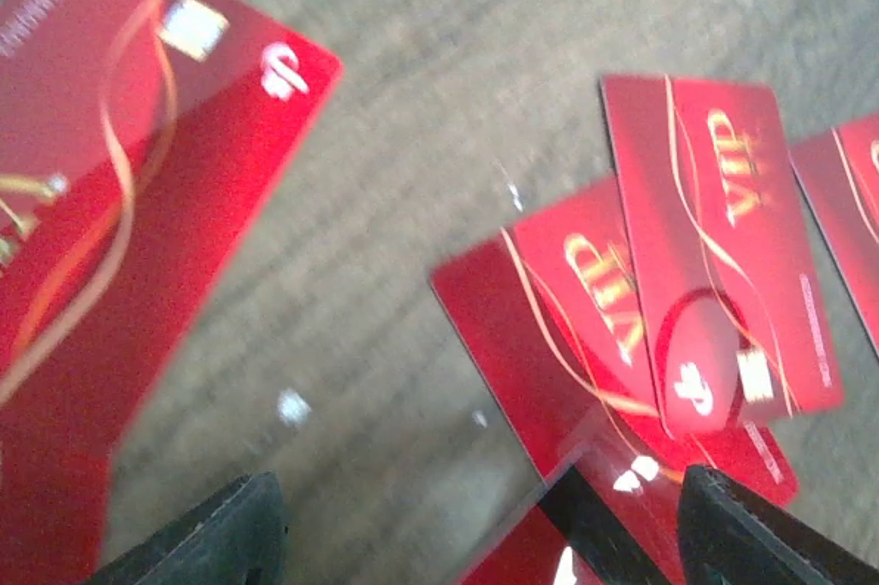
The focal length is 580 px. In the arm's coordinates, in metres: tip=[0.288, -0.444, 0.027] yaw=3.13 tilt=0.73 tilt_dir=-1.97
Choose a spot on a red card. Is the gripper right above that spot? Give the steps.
Red card: at (739, 347)
Going straight down, the gripper lands at: (456, 498)
Offset right in the image ≈ 0.070 m
Offset up in the image ≈ 0.032 m
Image right, in the arm's axes = (cos(yaw), sin(yaw)) = (cos(3.13), sin(3.13)) = (-1.000, 0.012)
Image up, in the arm's axes = (-sin(yaw), cos(yaw)) = (-0.012, -1.000)
Move = offset right · image right + offset up · image up = 0.070 · (-1.000, 0.012) + 0.032 · (-0.012, -1.000) = (-0.070, -0.031) m
New position = tip + move = (0.288, -0.444) + (-0.070, -0.031) = (0.218, -0.475) m
Length of the move = √((-0.070)² + (-0.031)²) = 0.077 m
Lined up (within 0.02 m)? 0.077 ≥ 0.02, so no
